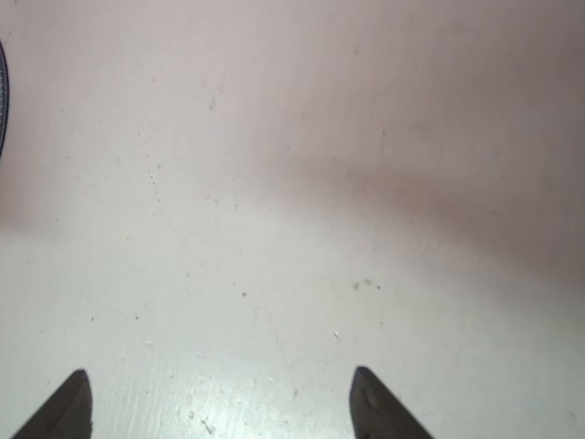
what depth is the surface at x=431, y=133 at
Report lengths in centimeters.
15.9 centimeters

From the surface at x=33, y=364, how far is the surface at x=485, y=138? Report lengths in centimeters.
28.7 centimeters

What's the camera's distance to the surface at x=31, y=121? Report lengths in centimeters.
23.2 centimeters

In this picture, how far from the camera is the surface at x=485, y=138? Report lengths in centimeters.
15.5 centimeters

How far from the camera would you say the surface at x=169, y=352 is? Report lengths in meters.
0.194 meters

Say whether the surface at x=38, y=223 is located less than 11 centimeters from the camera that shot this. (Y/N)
N

